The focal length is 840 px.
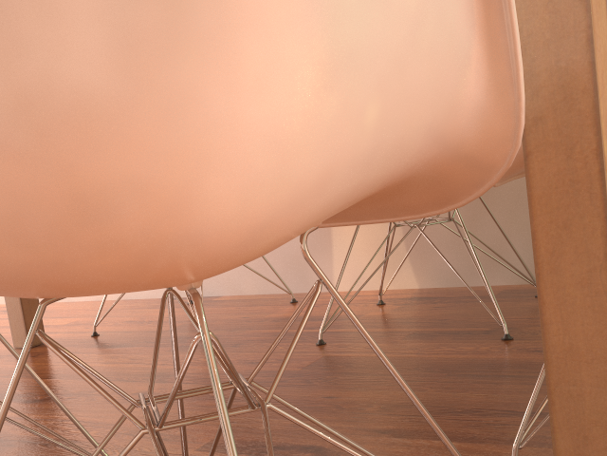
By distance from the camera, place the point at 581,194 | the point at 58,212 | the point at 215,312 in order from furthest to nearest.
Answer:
the point at 215,312
the point at 581,194
the point at 58,212

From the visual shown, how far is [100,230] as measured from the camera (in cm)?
58

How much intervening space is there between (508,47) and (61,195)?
439 millimetres

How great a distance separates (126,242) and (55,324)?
2.66m

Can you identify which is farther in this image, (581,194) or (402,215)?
(402,215)

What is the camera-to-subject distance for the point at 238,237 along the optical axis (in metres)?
0.62

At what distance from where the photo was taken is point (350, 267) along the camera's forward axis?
2.93 metres

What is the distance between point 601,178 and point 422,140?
183mm

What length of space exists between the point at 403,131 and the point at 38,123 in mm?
323

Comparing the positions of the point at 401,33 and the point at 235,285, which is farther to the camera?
the point at 235,285

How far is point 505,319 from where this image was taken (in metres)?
2.19

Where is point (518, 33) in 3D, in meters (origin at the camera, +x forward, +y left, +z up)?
(0.78, -0.19, 0.17)

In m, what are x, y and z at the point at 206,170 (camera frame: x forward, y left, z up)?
(0.57, 0.07, 0.04)

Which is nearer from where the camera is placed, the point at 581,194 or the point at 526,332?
the point at 581,194

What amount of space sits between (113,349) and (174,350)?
155 centimetres

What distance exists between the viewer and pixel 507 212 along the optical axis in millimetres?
2630

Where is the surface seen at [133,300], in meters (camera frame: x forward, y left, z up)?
(3.43, 0.71, -0.30)

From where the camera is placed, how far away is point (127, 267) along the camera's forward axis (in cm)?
60

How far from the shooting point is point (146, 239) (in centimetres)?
59

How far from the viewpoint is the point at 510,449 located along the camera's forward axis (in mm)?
1307

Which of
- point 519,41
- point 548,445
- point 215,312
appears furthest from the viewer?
point 215,312

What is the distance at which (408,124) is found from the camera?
74 centimetres

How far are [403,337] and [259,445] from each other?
76 cm
